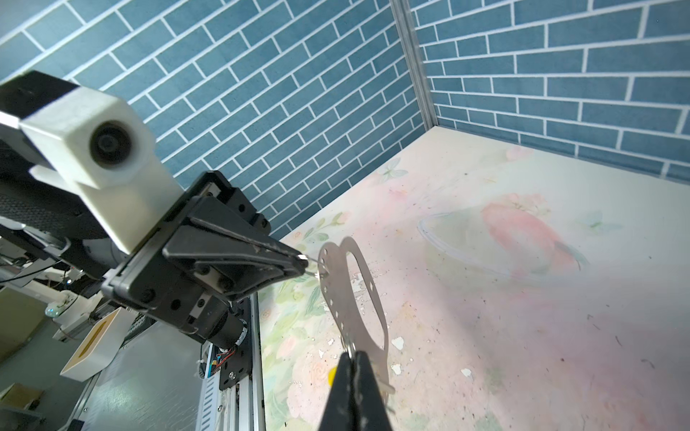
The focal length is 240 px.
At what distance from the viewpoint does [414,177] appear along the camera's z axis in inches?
25.76

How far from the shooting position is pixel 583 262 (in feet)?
1.12

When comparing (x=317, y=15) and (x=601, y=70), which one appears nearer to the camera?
(x=601, y=70)

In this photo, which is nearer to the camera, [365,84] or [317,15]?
[317,15]

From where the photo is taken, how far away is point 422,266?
1.499 ft

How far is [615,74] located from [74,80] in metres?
0.98

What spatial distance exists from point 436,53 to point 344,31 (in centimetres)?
25.4

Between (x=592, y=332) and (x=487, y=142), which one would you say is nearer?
(x=592, y=332)

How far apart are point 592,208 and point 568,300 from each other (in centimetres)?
16.5

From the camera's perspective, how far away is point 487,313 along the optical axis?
0.35 m

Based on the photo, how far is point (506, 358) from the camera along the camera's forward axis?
0.31 meters

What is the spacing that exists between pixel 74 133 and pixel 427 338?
400mm

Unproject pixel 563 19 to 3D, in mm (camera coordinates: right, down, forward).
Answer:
(335, -306, 385)

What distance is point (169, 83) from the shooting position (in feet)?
1.83

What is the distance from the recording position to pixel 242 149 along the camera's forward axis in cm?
67.1

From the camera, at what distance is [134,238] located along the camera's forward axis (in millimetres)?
140

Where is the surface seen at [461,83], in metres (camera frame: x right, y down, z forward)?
(0.291, -0.351, 0.642)

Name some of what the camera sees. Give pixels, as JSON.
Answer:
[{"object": "wire ring", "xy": [317, 273]}]
